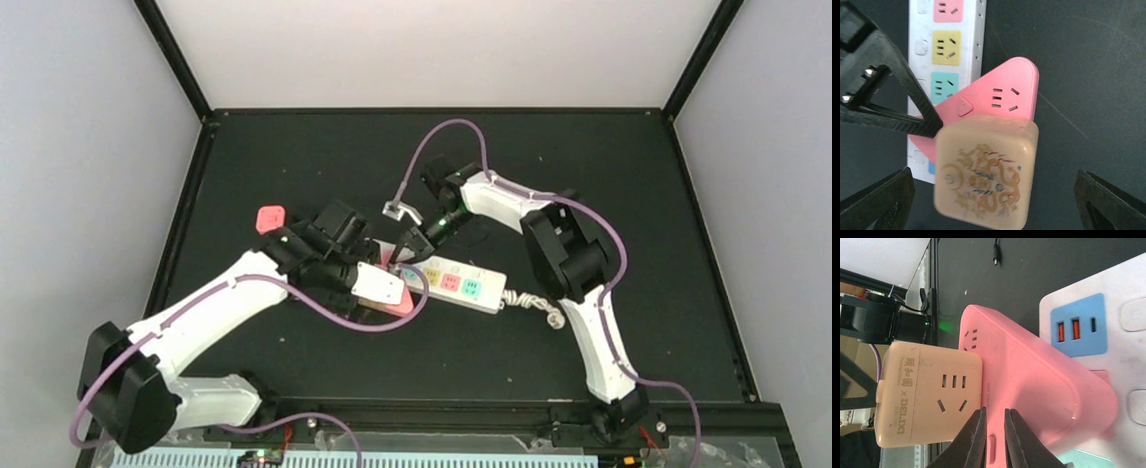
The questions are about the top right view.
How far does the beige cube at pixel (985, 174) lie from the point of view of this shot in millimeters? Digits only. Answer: 102
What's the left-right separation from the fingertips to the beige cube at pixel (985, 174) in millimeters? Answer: left 5
